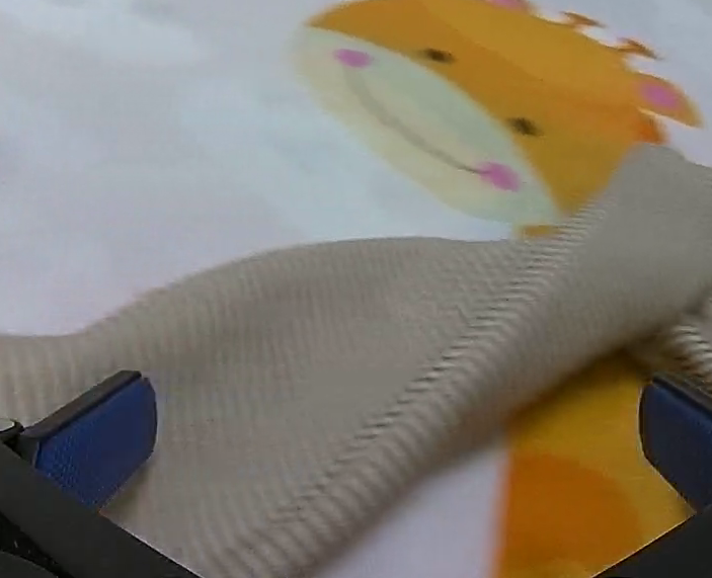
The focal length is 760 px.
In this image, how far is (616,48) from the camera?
0.463m

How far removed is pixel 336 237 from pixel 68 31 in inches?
5.90

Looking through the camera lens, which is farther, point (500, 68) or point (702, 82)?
point (702, 82)

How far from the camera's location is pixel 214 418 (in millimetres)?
166

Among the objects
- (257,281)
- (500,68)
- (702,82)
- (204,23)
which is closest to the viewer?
(257,281)

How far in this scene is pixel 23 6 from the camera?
0.965 feet

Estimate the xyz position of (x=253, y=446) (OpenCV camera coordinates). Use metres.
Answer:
(-0.023, 0.035, 0.164)

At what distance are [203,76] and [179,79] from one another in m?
0.011

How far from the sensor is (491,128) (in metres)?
0.345

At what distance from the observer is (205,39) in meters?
0.319

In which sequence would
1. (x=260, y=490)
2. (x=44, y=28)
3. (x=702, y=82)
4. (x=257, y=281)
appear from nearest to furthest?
(x=260, y=490) < (x=257, y=281) < (x=44, y=28) < (x=702, y=82)

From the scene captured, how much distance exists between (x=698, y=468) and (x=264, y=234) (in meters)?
0.164

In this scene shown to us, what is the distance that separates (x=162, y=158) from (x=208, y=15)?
0.382ft

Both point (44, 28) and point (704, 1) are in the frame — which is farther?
point (704, 1)

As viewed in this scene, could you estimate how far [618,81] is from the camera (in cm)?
42.7

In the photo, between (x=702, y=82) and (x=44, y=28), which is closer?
(x=44, y=28)

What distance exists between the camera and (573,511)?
0.196m

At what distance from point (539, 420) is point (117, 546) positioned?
0.544ft

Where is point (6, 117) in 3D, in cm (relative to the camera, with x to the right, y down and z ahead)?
(-12.4, -5.7, 24.1)

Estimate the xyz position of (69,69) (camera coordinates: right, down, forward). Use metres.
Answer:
(-0.113, -0.083, 0.272)

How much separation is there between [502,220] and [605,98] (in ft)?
0.548

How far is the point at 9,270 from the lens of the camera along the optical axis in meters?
0.198

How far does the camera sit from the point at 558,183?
33.1cm
